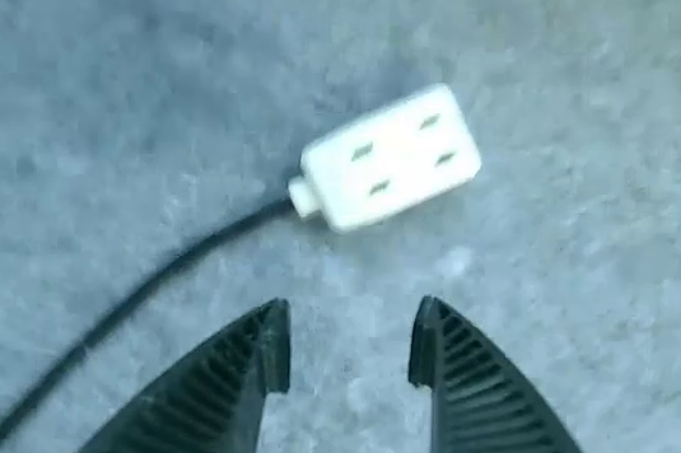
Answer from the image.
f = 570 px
Give me a length estimate for the white two-prong plug @ x=411, y=150. Give it in centimeters.
around 5.8 cm

Measure the width of the white two-prong plug @ x=411, y=150 from the image. Give it in centimeters.
around 3.0 cm

Give me the range from the camera to the white two-prong plug @ x=411, y=150. Give it in centimeters.
around 17.1 cm

